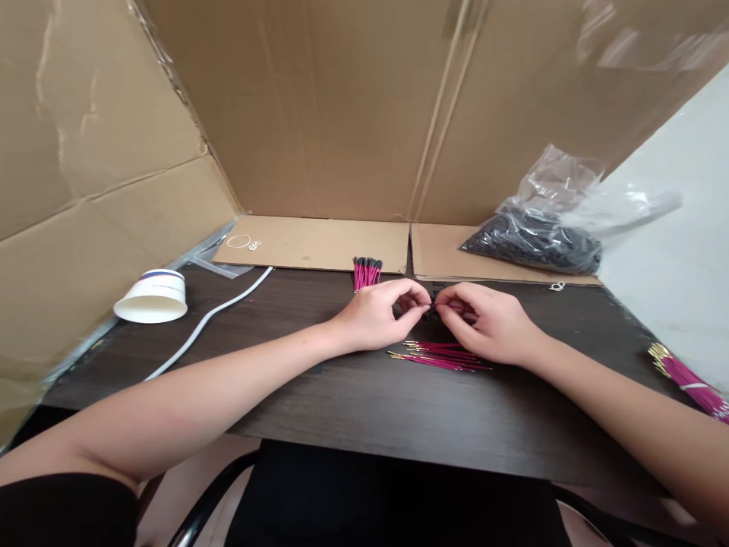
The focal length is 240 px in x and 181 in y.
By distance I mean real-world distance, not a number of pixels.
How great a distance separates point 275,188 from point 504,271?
497mm

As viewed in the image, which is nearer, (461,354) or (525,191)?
(461,354)

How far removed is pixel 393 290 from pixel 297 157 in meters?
0.371

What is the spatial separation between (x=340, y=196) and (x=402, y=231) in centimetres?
16.2

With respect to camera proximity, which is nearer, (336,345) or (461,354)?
(336,345)

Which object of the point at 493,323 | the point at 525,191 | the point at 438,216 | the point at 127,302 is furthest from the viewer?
the point at 438,216

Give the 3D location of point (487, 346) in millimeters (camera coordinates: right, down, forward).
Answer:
(133, 104, 264)

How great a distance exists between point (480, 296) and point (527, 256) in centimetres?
21.8

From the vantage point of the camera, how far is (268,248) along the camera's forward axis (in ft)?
1.521

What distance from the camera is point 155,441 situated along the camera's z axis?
0.631 ft

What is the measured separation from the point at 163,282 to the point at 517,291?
0.564 metres

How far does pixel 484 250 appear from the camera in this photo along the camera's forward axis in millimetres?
456

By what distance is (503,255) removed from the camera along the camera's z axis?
0.453 meters

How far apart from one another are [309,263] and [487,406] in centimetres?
37.2

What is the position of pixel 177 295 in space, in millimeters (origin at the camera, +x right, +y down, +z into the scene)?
(-271, 41, 343)

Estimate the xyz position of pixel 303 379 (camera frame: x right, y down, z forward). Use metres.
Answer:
(-0.073, 0.169, 0.288)

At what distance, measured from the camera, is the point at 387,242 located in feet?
1.618

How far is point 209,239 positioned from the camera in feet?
1.606

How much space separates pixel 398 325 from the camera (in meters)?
0.285

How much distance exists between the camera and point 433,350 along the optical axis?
32.4 centimetres

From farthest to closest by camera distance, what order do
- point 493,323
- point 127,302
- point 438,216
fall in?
point 438,216
point 127,302
point 493,323

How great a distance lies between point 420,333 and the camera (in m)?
0.401

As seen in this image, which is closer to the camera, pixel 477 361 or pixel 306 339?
pixel 306 339
